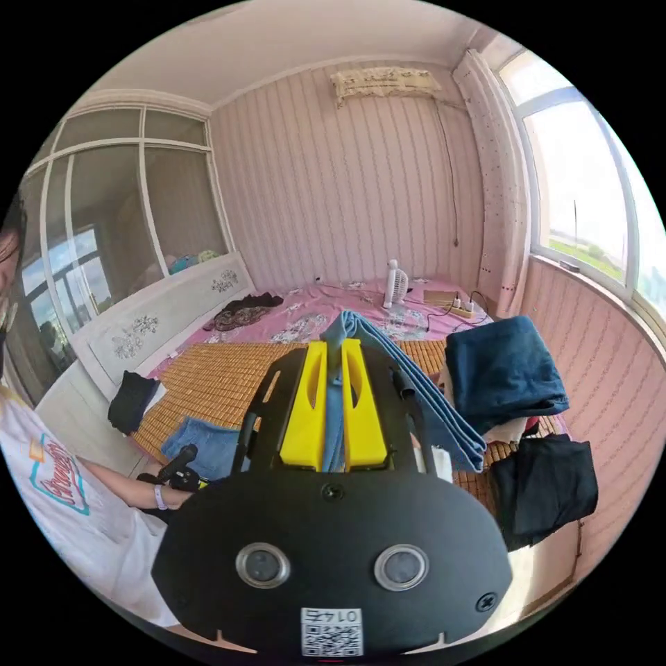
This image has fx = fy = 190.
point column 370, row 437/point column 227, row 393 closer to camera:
Point column 370, row 437.
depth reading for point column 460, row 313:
1.1 m.
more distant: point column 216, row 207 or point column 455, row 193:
Point column 216, row 207.
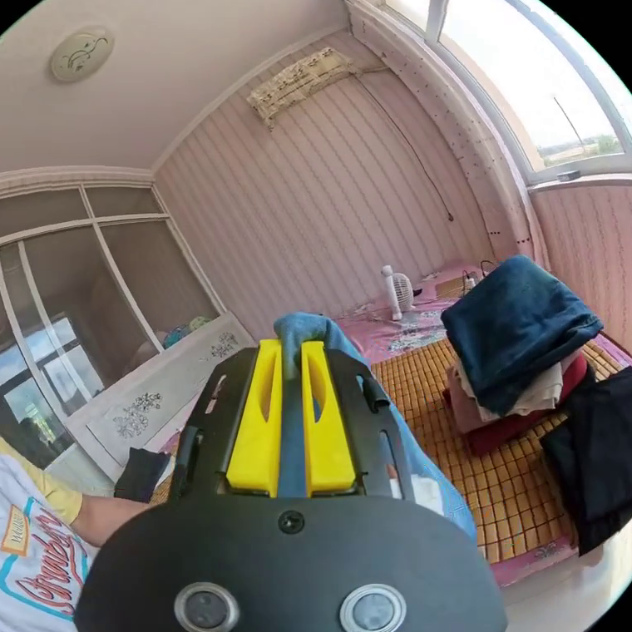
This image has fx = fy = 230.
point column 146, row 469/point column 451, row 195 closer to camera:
Point column 146, row 469.
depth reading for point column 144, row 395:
1.3 m.
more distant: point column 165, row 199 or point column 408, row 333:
Point column 165, row 199.
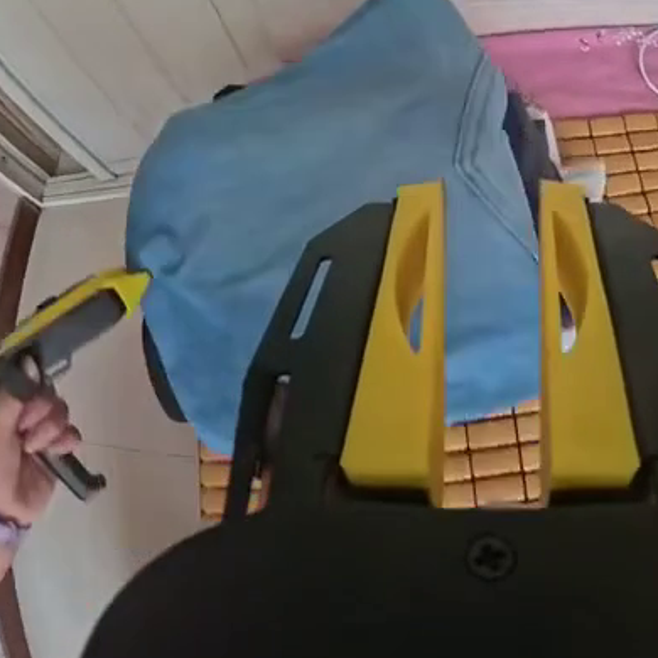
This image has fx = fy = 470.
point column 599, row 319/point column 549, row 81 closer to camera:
Point column 599, row 319.
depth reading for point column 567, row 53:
0.4 m.
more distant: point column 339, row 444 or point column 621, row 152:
Point column 621, row 152.
